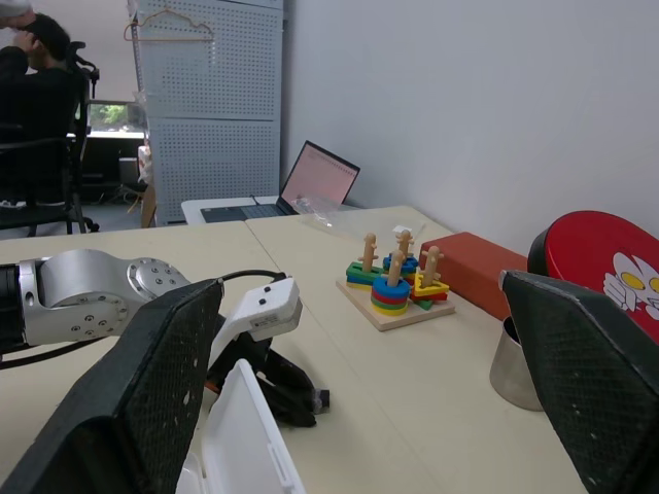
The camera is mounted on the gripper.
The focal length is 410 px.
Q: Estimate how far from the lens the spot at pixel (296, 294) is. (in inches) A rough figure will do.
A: 13 inches
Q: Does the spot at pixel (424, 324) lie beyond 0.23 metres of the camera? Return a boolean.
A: True
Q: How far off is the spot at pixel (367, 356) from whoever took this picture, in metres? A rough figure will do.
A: 0.46 metres
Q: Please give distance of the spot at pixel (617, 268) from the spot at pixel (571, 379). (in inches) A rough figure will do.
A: 19 inches
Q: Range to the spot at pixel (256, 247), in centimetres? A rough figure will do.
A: 70 centimetres
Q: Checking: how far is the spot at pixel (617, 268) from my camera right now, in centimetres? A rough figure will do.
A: 46 centimetres
